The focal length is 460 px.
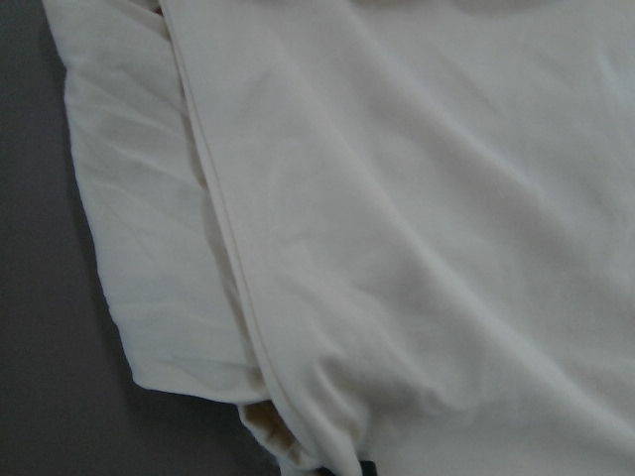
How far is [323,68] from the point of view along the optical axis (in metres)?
0.18

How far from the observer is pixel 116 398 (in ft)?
0.55

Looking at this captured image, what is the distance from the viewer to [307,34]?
0.593ft

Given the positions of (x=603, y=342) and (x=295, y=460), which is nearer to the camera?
(x=295, y=460)

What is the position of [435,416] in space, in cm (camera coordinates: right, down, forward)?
(3.9, 5.9, 15.5)

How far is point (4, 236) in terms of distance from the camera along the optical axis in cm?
16.7

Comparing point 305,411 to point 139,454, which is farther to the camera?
point 139,454

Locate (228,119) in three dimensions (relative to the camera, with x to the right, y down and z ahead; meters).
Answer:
(-0.033, -0.045, 0.171)

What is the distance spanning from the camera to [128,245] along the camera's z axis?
0.520 ft

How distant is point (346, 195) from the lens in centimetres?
17.0

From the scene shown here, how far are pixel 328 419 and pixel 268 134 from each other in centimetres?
10.3

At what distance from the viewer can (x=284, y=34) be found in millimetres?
180

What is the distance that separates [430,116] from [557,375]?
0.354ft

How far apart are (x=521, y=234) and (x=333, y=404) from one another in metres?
0.10

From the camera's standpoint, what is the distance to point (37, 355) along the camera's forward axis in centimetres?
16.5

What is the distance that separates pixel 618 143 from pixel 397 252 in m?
0.10

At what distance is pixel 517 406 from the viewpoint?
161mm

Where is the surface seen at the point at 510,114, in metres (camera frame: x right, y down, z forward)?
(0.077, -0.051, 0.185)

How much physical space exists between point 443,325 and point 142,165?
4.74 inches

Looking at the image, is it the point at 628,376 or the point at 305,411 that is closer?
the point at 305,411
